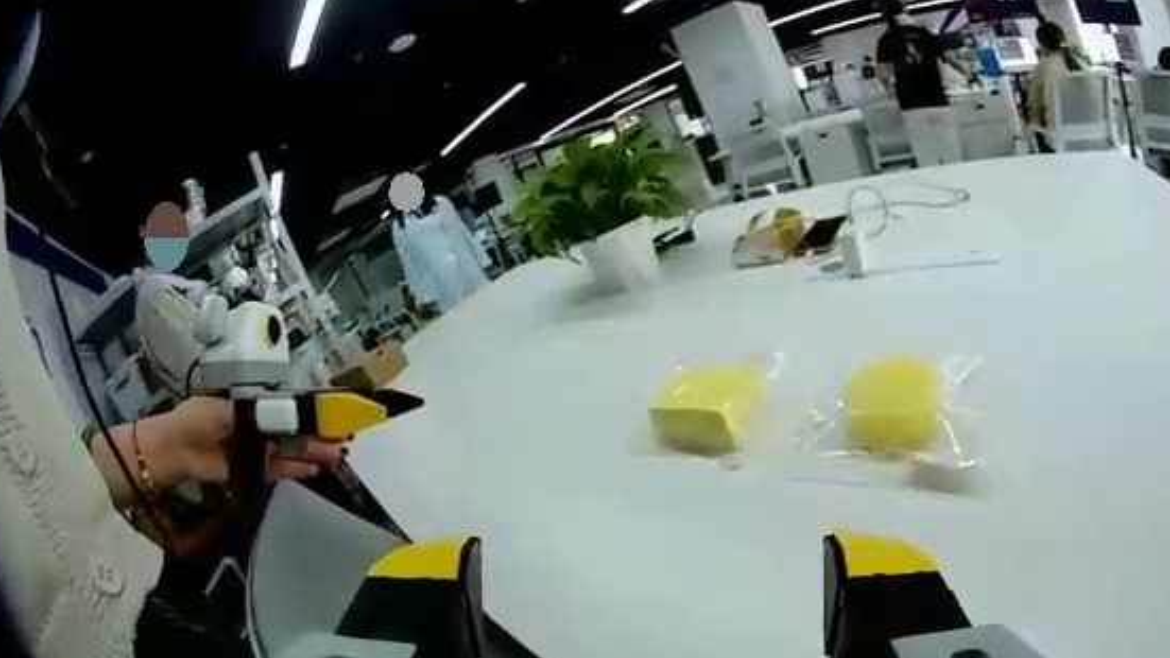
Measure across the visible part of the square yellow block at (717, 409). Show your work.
Physical size ≈ 9.5 cm
Edges: (652, 409), (756, 409)
Size in the image = 756 − 652 = 104 px
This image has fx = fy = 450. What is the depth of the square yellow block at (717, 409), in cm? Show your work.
Depth = focal length × physical size ÷ size in the image = 450 × 9.5 ÷ 104 = 41.1 cm
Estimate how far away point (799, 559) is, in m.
0.253
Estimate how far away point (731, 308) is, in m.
0.637
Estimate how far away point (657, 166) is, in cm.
86.3
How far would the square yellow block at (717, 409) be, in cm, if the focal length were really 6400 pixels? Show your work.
Depth = focal length × physical size ÷ size in the image = 6400 × 9.5 ÷ 104 = 584.6 cm
